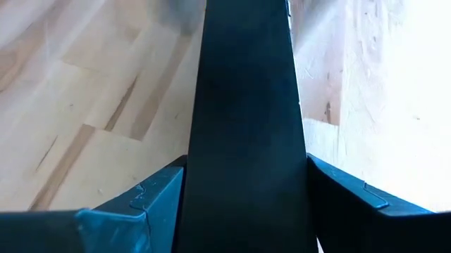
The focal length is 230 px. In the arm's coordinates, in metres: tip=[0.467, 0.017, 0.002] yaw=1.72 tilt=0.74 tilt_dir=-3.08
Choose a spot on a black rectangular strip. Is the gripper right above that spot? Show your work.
Black rectangular strip: pixel (244, 206)
Where the gripper would land: (247, 166)
Error right in the picture ≈ -0.002 m
Error up in the picture ≈ -0.019 m
Picture right, in the arm's axes = (cos(yaw), sin(yaw)) = (cos(1.72), sin(1.72)) = (-0.149, 0.989)
Picture up, in the arm's axes = (-sin(yaw), cos(yaw)) = (-0.989, -0.149)
Move = error right × picture right + error up × picture up = -0.002 × (-0.149, 0.989) + (-0.019) × (-0.989, -0.149) = (0.019, 0.001) m
New position = tip + move = (0.467, 0.017) + (0.019, 0.001) = (0.486, 0.018) m
Length of the move = √(0.019² + 0.001²) = 0.019 m
Lined up (within 0.02 m)? 0.019 < 0.02, so yes
